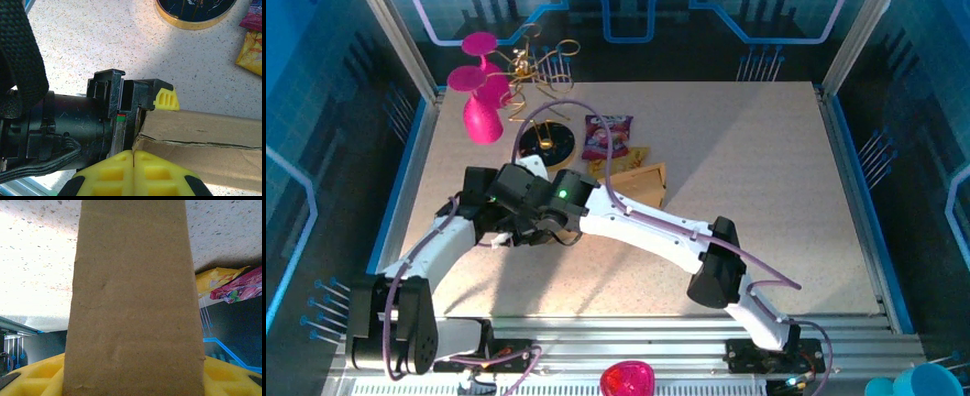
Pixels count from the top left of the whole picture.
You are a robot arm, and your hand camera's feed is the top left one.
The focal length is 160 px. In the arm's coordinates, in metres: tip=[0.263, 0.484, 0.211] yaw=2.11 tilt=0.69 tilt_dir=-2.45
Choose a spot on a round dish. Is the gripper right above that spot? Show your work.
Round dish: pixel (194, 12)
Going straight down, the gripper lands at: (147, 143)
Offset right in the picture ≈ 0.093 m
Offset up in the picture ≈ 0.232 m
Picture right, in the arm's axes = (cos(yaw), sin(yaw)) = (cos(2.11), sin(2.11)) = (-0.513, 0.858)
Picture up, in the arm's axes = (-sin(yaw), cos(yaw)) = (-0.858, -0.513)
Move = offset right · picture right + offset up · picture up = 0.093 · (-0.513, 0.858) + 0.232 · (-0.858, -0.513) = (-0.247, -0.039) m
New position = tip + move = (0.263, 0.484) + (-0.247, -0.039) = (0.016, 0.445) m
Length of the move = √((-0.247)² + (-0.039)²) = 0.250 m
Lined up (within 0.02 m)? 0.250 ≥ 0.02, so no
